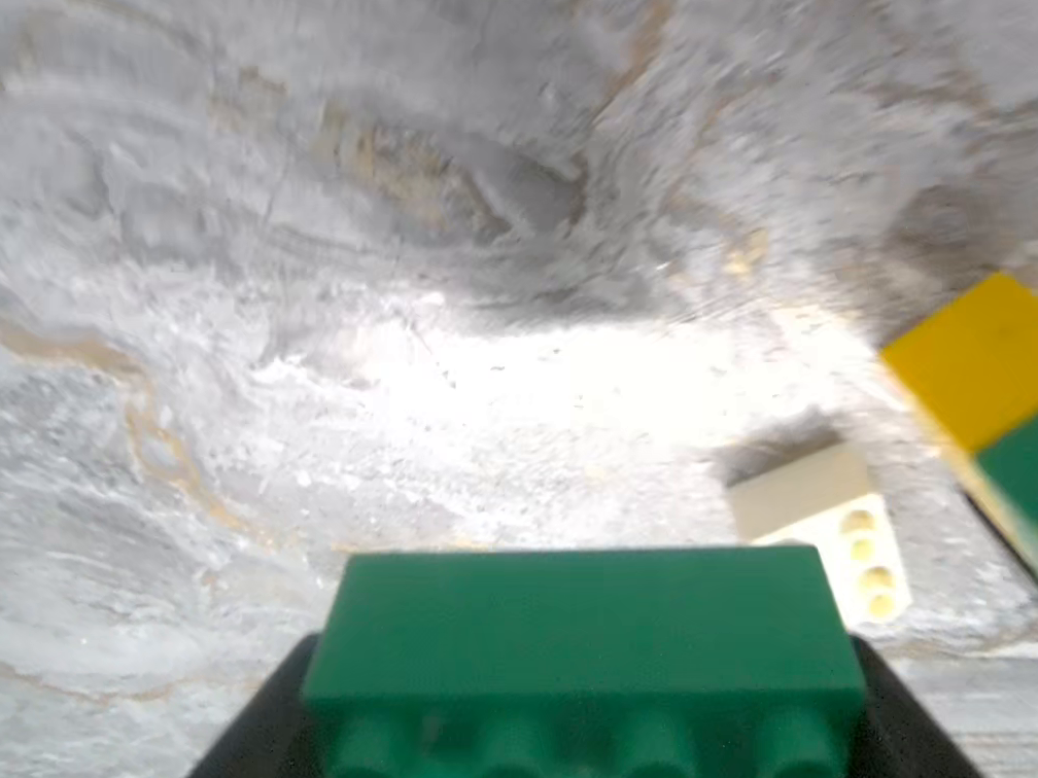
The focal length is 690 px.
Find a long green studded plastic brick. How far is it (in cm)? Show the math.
Position in the image: (545, 700)
Edges: (318, 720), (860, 710)
Apparent size = √((860 - 318)² + (720 - 710)²) = 542 px
True size ≈ 5.9 cm
Distance = focal length · true size / apparent size = 690 · 5.9 / 542 = 7.5 cm
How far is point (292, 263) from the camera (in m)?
0.142
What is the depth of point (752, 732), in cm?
7.5
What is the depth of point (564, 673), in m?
0.076
